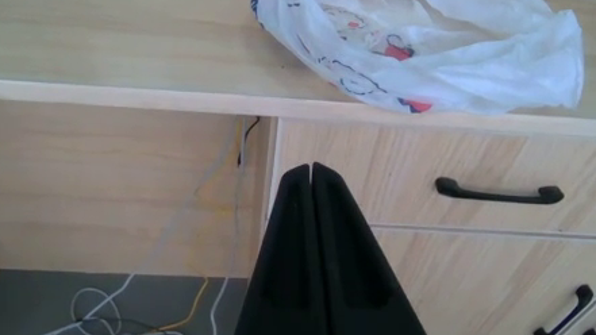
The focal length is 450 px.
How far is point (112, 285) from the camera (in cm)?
122.0
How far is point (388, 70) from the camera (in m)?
0.315
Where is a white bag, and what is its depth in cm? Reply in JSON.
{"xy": [404, 19], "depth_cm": 49.1}
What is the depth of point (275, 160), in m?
0.403
